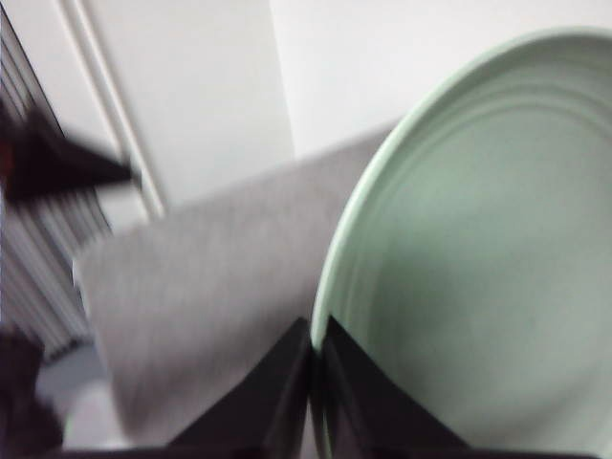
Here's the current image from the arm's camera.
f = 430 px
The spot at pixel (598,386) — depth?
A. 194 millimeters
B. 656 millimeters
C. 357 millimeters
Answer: A. 194 millimeters
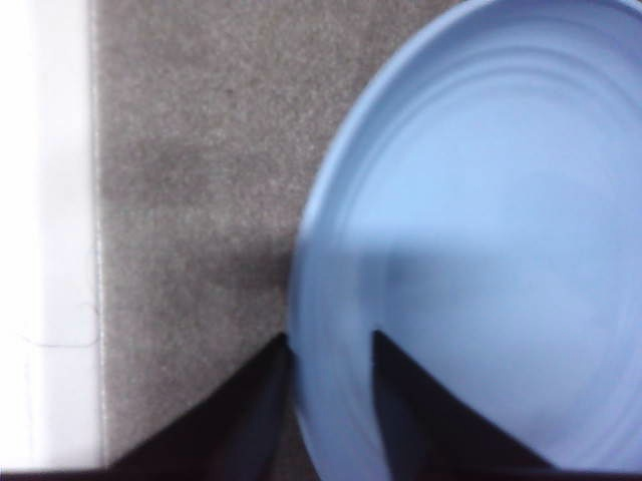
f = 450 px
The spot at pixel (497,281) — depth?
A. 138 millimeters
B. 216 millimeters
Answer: A. 138 millimeters
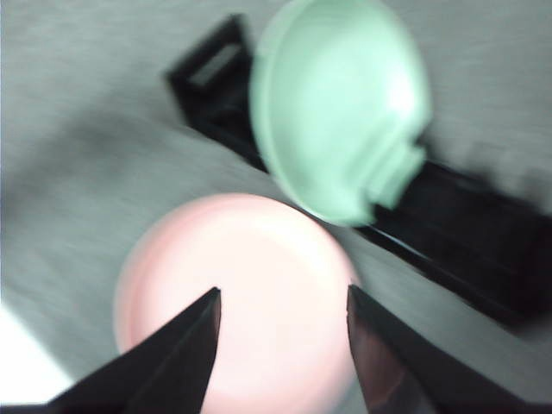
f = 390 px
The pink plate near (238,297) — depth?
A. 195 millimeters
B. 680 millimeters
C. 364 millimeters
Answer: C. 364 millimeters
